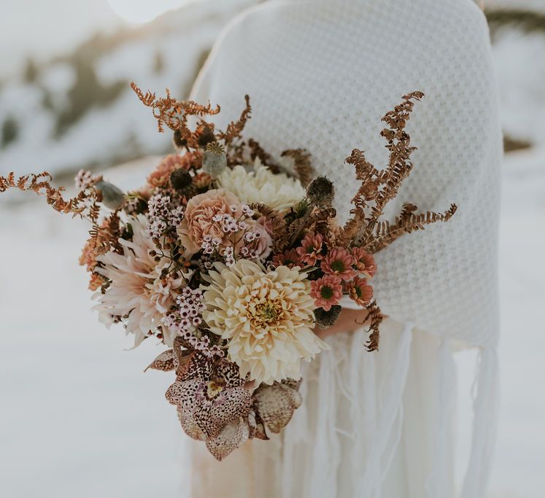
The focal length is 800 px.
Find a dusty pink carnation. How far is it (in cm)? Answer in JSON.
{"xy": [206, 221], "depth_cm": 72.7}
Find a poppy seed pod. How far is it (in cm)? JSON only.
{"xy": [214, 160], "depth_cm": 77.3}
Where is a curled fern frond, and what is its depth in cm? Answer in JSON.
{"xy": [405, 226], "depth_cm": 76.3}
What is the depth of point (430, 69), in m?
0.865
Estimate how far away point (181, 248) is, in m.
0.756
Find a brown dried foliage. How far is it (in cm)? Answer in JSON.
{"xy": [386, 188], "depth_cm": 73.0}
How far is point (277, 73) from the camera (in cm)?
95.6
